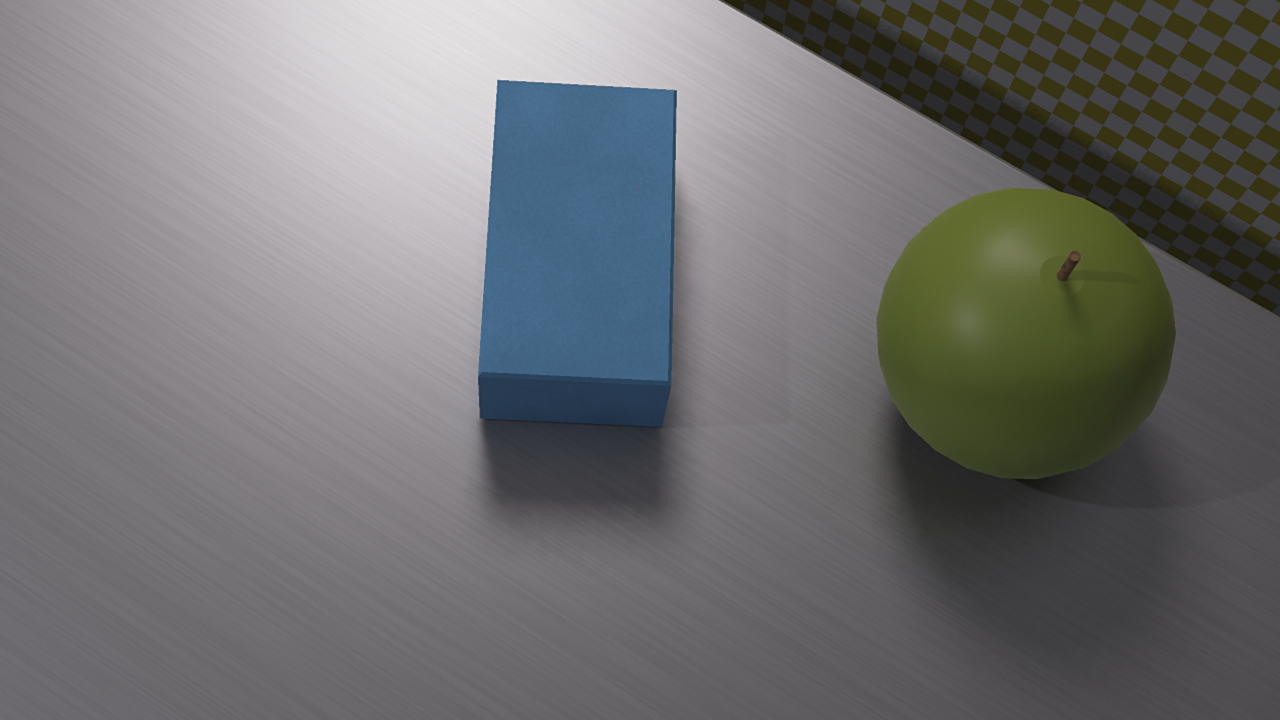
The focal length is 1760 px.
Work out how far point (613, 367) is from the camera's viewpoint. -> 16.2 inches
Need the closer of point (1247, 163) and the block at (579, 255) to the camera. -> The block at (579, 255)
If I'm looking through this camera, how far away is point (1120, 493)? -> 17.3 inches
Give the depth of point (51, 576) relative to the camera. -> 16.3 inches
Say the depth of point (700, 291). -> 17.9 inches
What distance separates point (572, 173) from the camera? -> 17.0 inches
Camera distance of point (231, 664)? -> 16.1 inches
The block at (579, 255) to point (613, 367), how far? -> 1.2 inches
